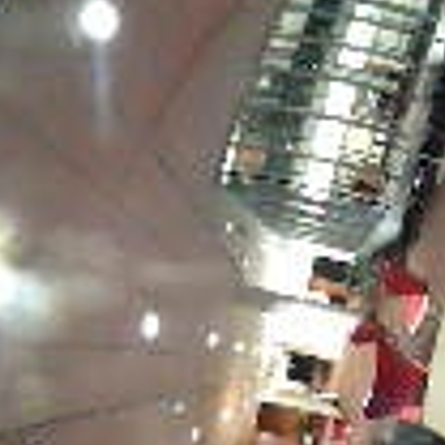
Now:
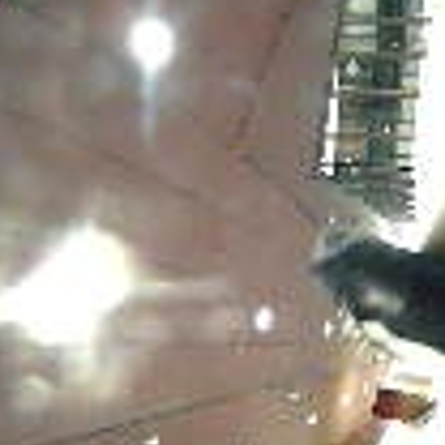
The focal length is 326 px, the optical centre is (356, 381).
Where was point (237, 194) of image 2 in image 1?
[141, 191]
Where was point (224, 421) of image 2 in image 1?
[111, 431]
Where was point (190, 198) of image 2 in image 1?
[96, 189]
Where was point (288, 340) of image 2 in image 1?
[176, 348]
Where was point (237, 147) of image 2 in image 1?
[151, 146]
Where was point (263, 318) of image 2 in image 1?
[152, 323]
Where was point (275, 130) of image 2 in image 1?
[188, 131]
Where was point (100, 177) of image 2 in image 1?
[17, 152]
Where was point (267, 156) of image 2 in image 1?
[176, 156]
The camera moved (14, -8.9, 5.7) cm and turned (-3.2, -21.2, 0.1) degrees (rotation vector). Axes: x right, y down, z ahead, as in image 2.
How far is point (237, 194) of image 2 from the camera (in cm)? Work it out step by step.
Match in image 1: (141, 191)
Lens distortion: too large to triangulate
Depth ≈ 269.0 cm
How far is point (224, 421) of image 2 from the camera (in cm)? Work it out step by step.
Match in image 1: (111, 431)
Lens distortion: too large to triangulate
Depth ≈ 336.7 cm
